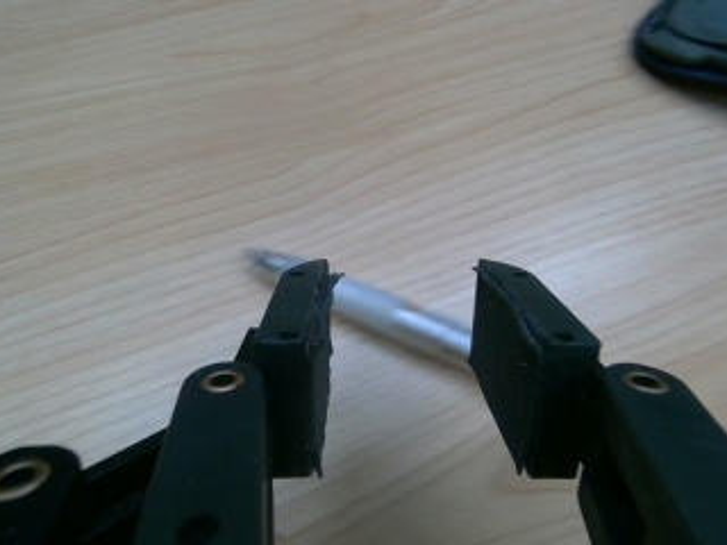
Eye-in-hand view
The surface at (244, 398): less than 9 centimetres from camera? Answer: yes
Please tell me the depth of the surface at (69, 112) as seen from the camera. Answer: 21.1 centimetres
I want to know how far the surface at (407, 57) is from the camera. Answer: 23.1 centimetres
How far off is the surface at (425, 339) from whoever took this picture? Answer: 14.1 centimetres
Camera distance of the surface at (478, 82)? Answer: 22.0 centimetres
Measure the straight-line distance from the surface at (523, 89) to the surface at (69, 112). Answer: 19.8 centimetres
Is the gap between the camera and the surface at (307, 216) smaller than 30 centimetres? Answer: yes
